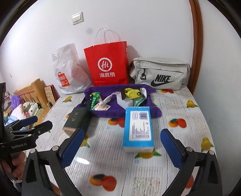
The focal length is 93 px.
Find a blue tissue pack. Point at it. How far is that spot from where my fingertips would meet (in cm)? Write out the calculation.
Where the fingertips would meet: at (123, 128), depth ≈ 12.9 cm
Blue tissue pack: at (138, 128), depth ≈ 27.4 cm
Ahead = object depth - fingertip depth = 27.4 - 12.9 = 14.5 cm
Right of the fingertips ≈ 4.7 cm
Down from the fingertips ≈ 4.2 cm
Straight-line distance = sqrt(ahead^2 + right^2 + down^2) = sqrt(14.5^2 + 4.7^2 + 4.2^2) = 15.8 cm
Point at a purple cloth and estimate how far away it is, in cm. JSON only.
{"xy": [118, 112], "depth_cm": 37.1}
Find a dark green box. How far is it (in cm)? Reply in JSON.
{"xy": [75, 119], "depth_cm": 32.0}
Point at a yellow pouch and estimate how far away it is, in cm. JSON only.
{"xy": [132, 92], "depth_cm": 38.0}
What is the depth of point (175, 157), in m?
0.07
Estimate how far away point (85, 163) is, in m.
0.24
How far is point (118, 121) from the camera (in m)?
0.37
